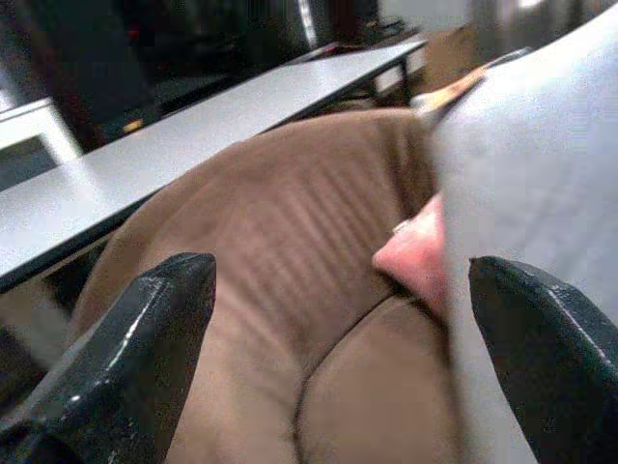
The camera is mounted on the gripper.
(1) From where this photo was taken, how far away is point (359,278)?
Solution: Depth: 71.0 centimetres.
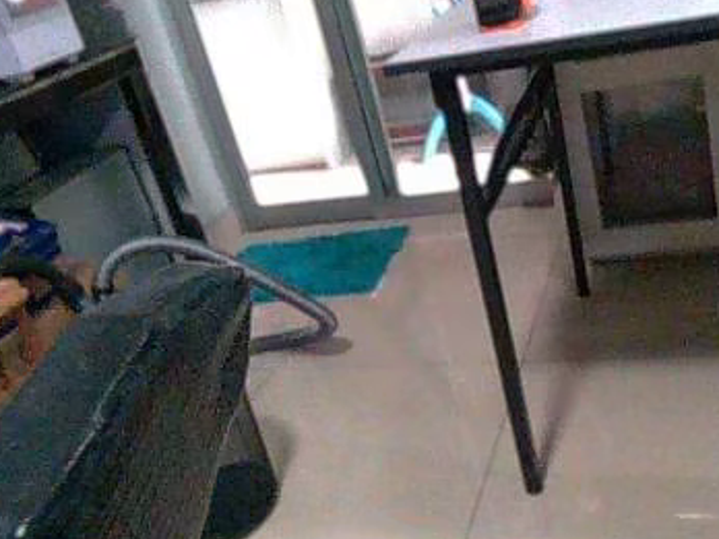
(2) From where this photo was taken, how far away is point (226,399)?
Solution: Depth: 9.9 centimetres.
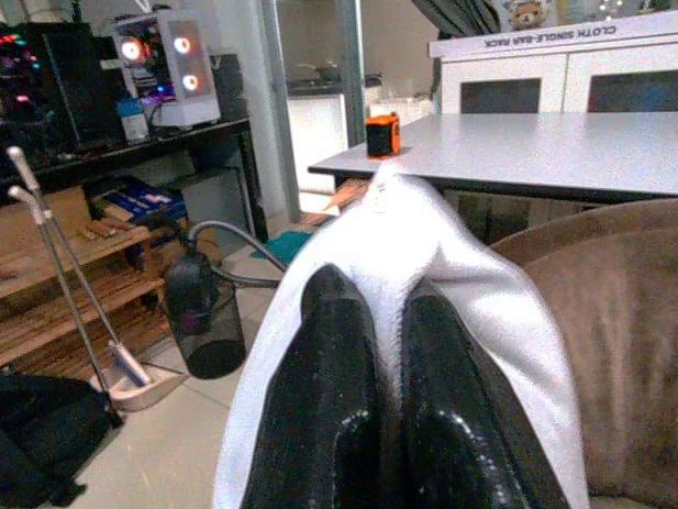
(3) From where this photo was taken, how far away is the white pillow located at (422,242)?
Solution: Depth: 9.3 centimetres.
